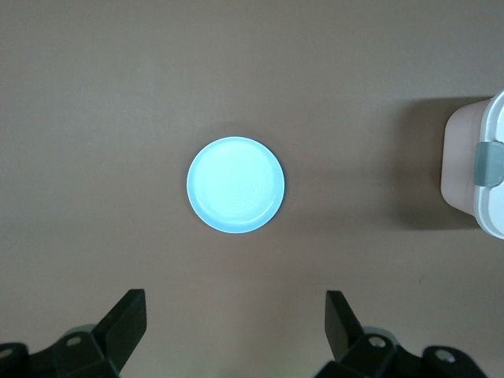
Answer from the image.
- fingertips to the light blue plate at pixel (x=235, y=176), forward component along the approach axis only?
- 43.6 cm
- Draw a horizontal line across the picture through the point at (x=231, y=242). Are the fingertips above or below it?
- below
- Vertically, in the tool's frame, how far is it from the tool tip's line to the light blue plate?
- 5.4 cm up
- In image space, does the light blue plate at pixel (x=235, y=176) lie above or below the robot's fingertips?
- above
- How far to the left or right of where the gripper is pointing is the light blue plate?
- 2.8 cm to the left
